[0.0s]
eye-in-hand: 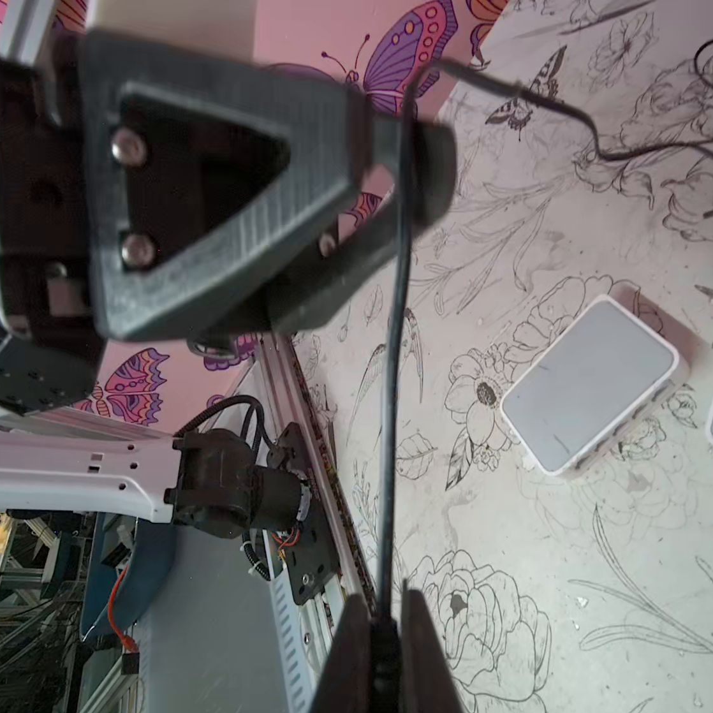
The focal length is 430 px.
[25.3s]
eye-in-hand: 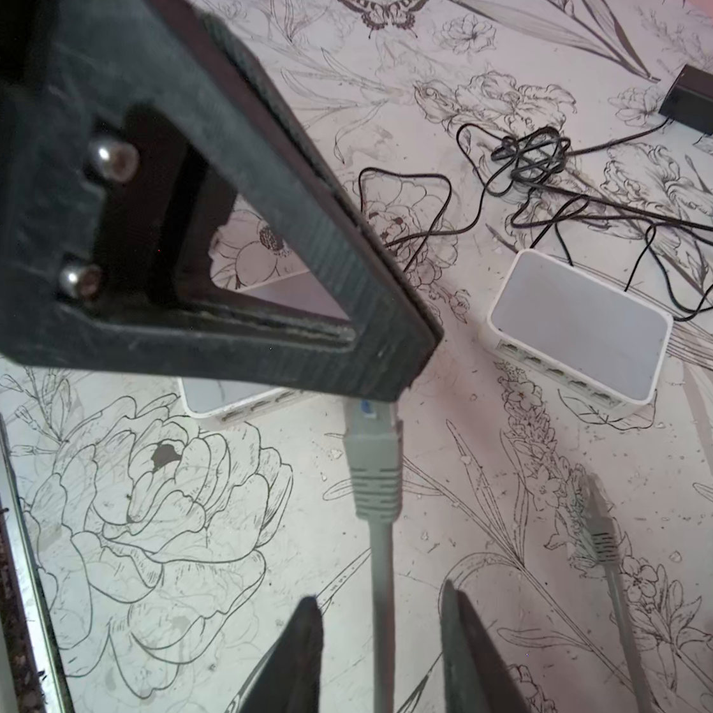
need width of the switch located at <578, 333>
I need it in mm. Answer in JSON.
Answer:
{"estimate_mm": 71}
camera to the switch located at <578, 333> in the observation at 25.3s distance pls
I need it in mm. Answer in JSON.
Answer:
{"estimate_mm": 261}
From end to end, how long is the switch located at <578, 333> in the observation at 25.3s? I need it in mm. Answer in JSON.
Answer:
{"estimate_mm": 103}
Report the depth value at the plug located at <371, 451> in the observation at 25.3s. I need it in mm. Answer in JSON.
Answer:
{"estimate_mm": 98}
